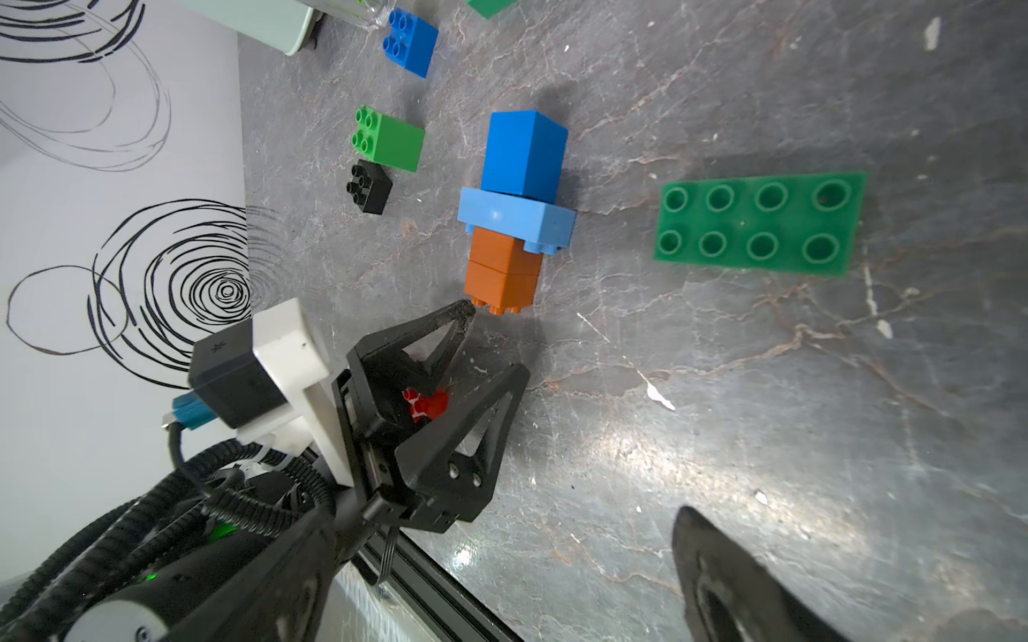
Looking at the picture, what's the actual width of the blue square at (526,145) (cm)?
4.3 cm.

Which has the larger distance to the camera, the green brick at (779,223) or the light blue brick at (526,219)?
The light blue brick.

